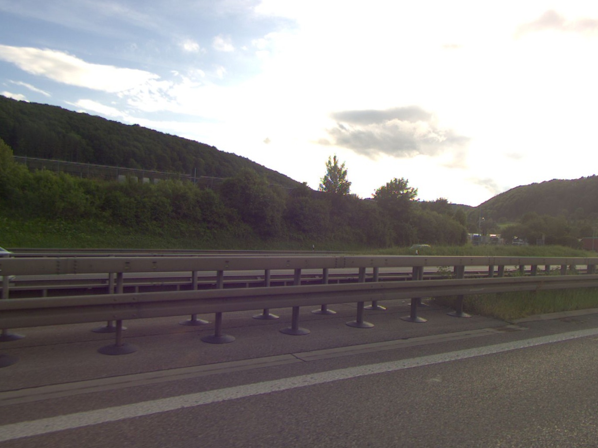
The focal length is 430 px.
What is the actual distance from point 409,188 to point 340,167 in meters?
11.5

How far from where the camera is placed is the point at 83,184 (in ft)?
122

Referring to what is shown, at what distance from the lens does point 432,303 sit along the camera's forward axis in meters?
9.91

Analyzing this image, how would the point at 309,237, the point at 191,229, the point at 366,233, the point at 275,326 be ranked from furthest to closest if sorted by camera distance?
1. the point at 366,233
2. the point at 309,237
3. the point at 191,229
4. the point at 275,326

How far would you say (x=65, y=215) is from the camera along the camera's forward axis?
35.1m

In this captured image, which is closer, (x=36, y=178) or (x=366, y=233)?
(x=36, y=178)

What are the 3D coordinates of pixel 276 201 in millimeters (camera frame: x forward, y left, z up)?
(46260, 2356, 2282)

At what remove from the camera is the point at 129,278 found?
722 cm

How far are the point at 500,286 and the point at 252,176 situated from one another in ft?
130

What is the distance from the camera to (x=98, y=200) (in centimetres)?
3710

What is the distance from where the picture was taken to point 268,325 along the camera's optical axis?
7.07 meters

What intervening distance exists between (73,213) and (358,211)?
32.1 m

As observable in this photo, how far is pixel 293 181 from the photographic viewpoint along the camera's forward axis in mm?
55378

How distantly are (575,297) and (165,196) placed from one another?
3491 centimetres

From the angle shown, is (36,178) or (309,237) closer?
(36,178)

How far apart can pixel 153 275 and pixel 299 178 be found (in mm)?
48997

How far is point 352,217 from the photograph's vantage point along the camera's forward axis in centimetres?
5493

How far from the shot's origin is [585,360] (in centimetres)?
563

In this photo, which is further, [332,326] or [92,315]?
[332,326]

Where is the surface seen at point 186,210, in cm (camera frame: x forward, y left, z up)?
(4152, 1070, 127)

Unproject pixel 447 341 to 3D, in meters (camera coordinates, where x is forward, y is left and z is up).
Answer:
(6.55, -2.26, -1.71)

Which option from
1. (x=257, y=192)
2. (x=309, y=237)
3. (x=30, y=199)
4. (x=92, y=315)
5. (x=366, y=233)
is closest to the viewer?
(x=92, y=315)

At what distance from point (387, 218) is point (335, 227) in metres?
8.22
